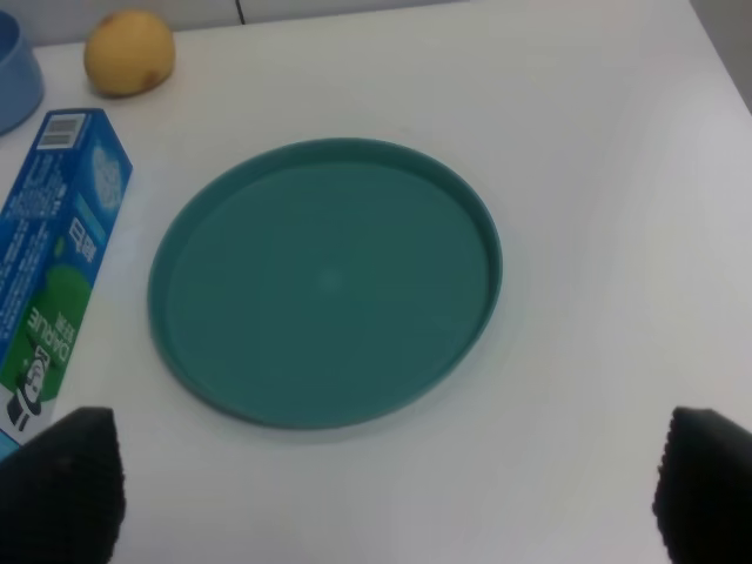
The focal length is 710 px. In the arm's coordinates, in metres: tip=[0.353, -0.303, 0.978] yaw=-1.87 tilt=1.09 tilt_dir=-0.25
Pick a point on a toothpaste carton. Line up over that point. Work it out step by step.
Toothpaste carton: at (53, 247)
Going straight down, the gripper lands: below the picture
Error right in the picture ≈ -0.220 m
Error up in the picture ≈ 0.247 m
Picture right, in the arm's axes = (cos(yaw), sin(yaw)) = (cos(-1.87), sin(-1.87)) = (-0.295, -0.956)
Picture up, in the arm's axes = (-sin(yaw), cos(yaw)) = (0.956, -0.295)
Move = error right × picture right + error up × picture up = -0.220 × (-0.295, -0.956) + 0.247 × (0.956, -0.295) = (0.301, 0.137) m
Goal = tip + move = (0.353, -0.303) + (0.301, 0.137) = (0.654, -0.166) m
Distance to move = √(0.301² + 0.137²) = 0.331 m
Lined up to begin with (within 0.02 m)? 0.331 ≥ 0.02, so no
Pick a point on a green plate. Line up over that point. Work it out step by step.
Green plate: at (326, 283)
Going straight down, the gripper lands: below the picture
Error right in the picture ≈ -0.061 m
Error up in the picture ≈ 0.246 m
Picture right, in the arm's axes = (cos(yaw), sin(yaw)) = (cos(-1.87), sin(-1.87)) = (-0.295, -0.956)
Picture up, in the arm's axes = (-sin(yaw), cos(yaw)) = (0.956, -0.295)
Move = error right × picture right + error up × picture up = -0.061 × (-0.295, -0.956) + 0.246 × (0.956, -0.295) = (0.253, -0.014) m
Goal = tip + move = (0.353, -0.303) + (0.253, -0.014) = (0.606, -0.317) m
Distance to move = √(0.253² + (-0.014)²) = 0.253 m
Lined up to begin with (within 0.02 m)? 0.253 ≥ 0.02, so no
